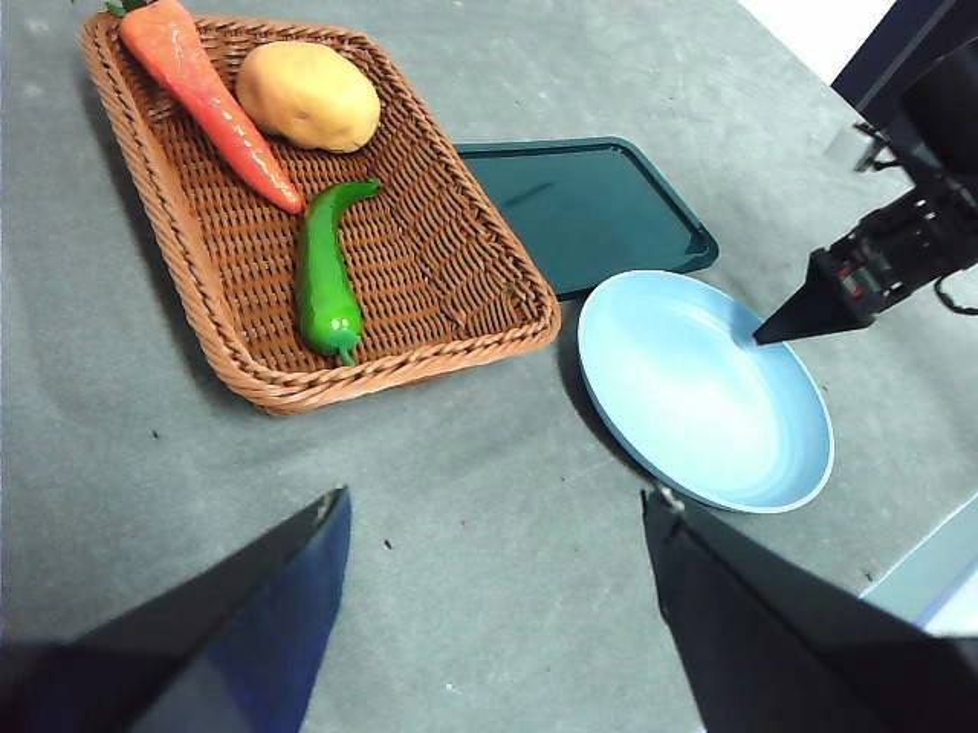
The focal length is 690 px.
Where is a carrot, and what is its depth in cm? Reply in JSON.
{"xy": [214, 103], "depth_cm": 40.3}
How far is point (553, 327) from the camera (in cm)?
39.4
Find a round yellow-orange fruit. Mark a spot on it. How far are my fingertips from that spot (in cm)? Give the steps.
Where the fingertips would meet: pixel (500, 507), depth ≈ 13.3 cm
Round yellow-orange fruit: pixel (310, 93), depth ≈ 43.3 cm
Ahead = object depth − fingertip depth = 43.3 − 13.3 = 30.0 cm
Right of the fingertips ≈ -11.8 cm
Down from the fingertips ≈ -19.7 cm
Distance = √(ahead² + right² + down²) = √(30.0² + (-11.8)² + (-19.7)²) = 37.8 cm
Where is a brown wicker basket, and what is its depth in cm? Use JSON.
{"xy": [460, 345], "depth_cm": 35.1}
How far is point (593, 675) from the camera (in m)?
0.343
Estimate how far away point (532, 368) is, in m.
0.453
